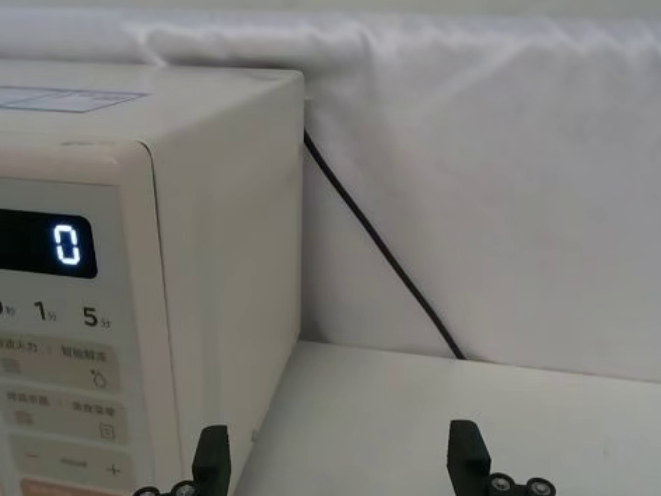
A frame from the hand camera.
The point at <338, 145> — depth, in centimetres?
45.9 cm
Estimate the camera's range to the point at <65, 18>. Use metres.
0.464 m
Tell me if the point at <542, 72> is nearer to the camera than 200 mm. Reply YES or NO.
NO
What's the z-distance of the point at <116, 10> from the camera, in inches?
18.3 in
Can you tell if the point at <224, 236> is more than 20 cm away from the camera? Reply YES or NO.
YES
